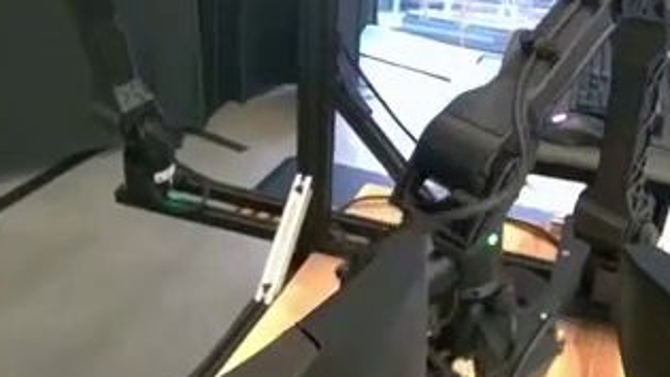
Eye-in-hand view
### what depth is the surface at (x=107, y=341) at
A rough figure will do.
199cm, roughly.

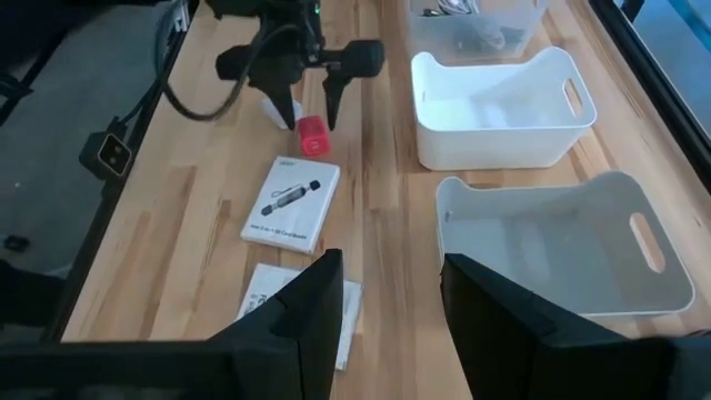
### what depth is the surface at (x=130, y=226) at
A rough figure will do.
43cm, roughly.

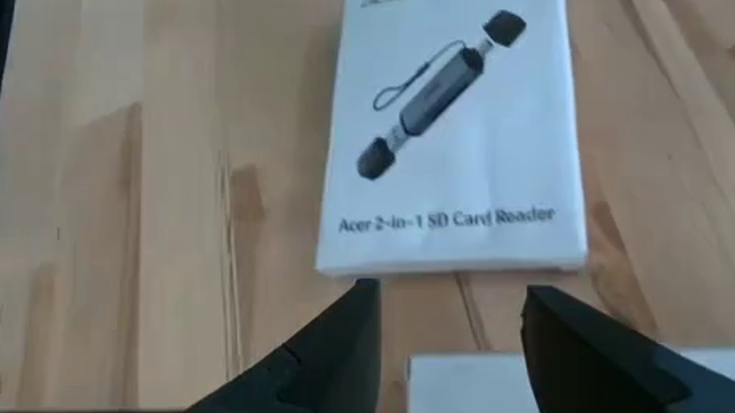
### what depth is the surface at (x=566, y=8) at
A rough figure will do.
17cm, roughly.

